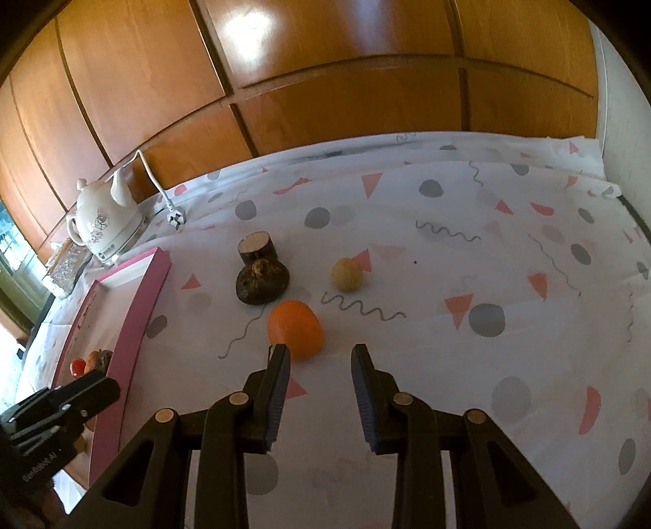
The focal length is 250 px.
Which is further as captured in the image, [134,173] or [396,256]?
[134,173]

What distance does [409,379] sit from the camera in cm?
14.0

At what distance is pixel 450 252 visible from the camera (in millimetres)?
196

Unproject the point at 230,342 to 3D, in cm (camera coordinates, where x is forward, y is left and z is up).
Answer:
(18.8, 7.2, -4.7)

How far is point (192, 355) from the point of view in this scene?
18.6 cm

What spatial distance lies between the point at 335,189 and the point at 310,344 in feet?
0.629

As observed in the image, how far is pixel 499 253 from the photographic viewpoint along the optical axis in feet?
0.594

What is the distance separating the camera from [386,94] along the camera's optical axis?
29.9 centimetres

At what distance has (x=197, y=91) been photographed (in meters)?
0.298

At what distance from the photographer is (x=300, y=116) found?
0.344 m

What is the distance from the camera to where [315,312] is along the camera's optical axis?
0.631ft

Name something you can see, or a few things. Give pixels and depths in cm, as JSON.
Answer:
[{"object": "dark round fruit", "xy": [263, 285], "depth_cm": 19.8}, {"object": "patterned cloth", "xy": [509, 285], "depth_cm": 15.9}, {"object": "small yellowish fruit", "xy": [347, 275], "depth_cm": 18.8}]

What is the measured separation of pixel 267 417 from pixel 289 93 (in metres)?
0.424

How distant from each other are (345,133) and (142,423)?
1.529 ft

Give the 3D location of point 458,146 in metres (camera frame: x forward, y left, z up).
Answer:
(0.303, -0.216, 0.215)

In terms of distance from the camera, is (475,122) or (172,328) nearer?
(172,328)

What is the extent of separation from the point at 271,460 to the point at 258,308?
12.3 centimetres

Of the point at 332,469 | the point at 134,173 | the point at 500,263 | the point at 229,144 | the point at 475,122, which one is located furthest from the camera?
the point at 134,173
